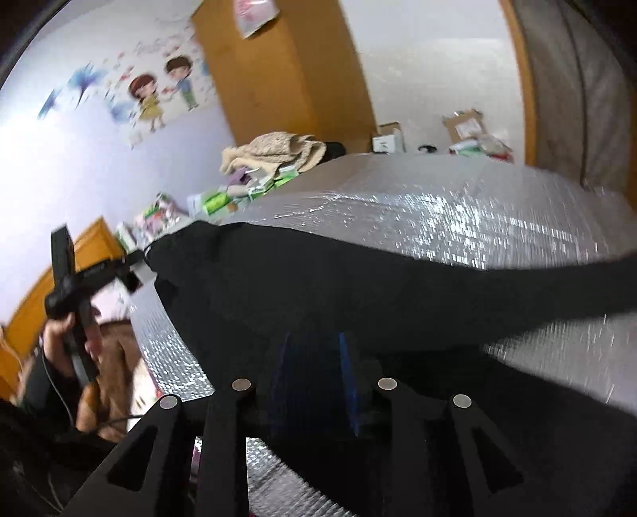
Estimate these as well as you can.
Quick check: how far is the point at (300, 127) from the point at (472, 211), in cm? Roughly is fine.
My estimate is 107 centimetres.
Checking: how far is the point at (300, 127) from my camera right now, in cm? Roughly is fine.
Looks like 109 centimetres.
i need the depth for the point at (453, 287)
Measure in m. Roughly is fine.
0.20 metres.
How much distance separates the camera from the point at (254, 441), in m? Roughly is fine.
The depth is 0.15 metres.
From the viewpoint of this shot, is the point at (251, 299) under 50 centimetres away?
Yes
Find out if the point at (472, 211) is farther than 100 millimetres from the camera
Yes
